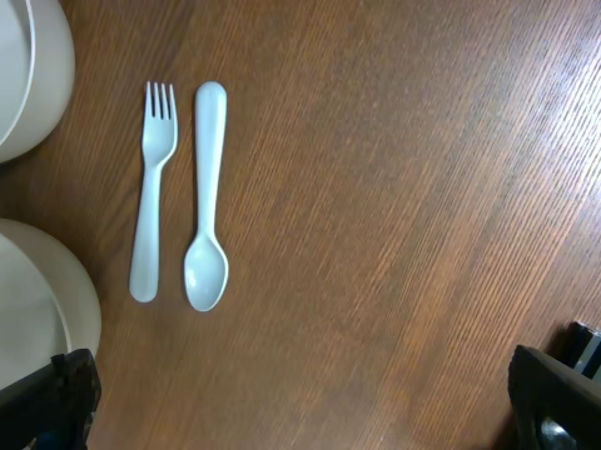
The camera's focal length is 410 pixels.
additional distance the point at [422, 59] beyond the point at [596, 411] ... 19.5 cm
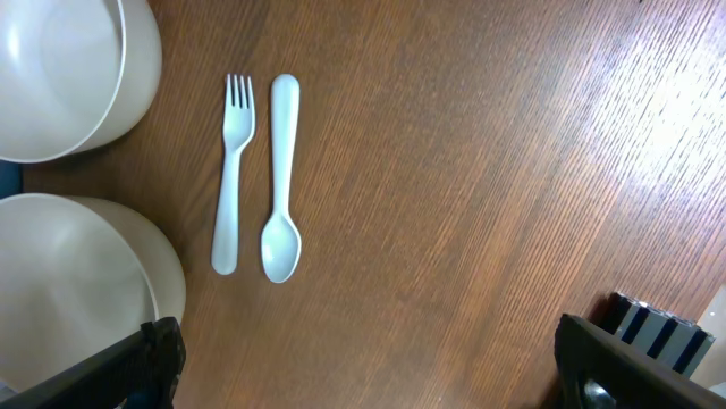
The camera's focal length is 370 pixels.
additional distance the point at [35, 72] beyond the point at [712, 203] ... 4.1 cm
